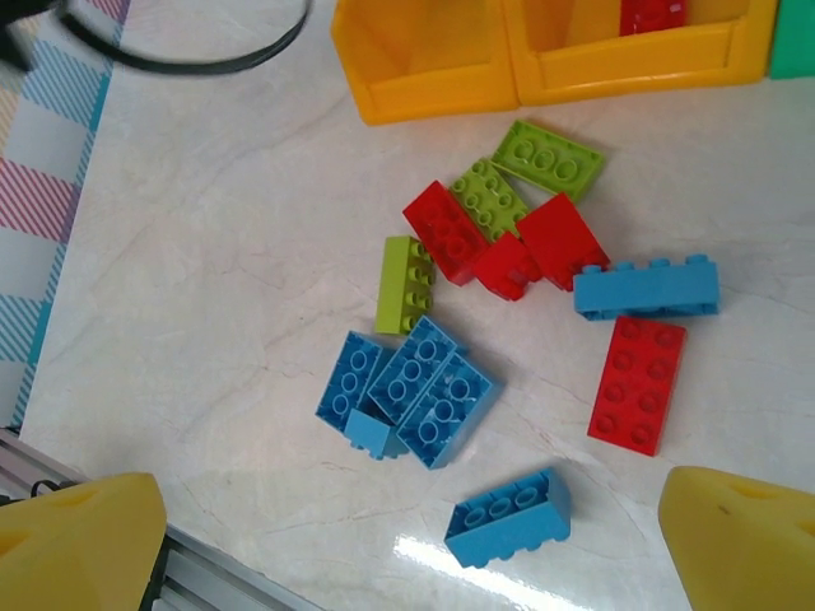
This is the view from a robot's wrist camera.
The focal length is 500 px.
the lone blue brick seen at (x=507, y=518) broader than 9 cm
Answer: No.
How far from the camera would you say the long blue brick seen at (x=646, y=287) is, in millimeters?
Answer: I'd estimate 238 mm.
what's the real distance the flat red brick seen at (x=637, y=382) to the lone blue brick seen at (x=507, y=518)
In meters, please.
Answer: They're about 0.092 m apart.
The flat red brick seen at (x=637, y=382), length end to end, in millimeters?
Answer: Looks like 63 mm.
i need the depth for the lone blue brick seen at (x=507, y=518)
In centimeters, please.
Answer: It's roughly 24.7 cm from the lens.
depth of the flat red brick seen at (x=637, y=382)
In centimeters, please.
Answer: 24.2 cm.
